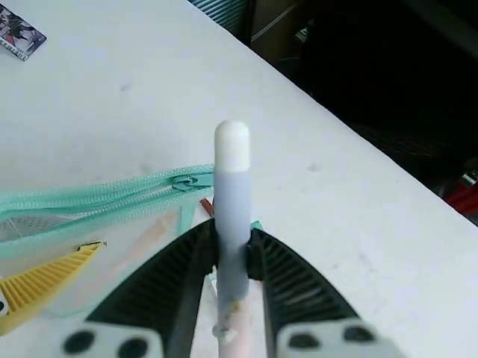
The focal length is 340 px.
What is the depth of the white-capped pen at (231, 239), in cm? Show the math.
Real size ≈ 1.2 cm
Edges: (218, 239), (249, 239)
Size in the image = 249 - 218 = 31 px
Distance from the camera = focal length * real size / size in the image = 340 * 1.2 / 31 = 13.2 cm
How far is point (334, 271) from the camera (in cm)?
40.2
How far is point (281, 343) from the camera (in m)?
0.075
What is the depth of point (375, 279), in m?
0.411
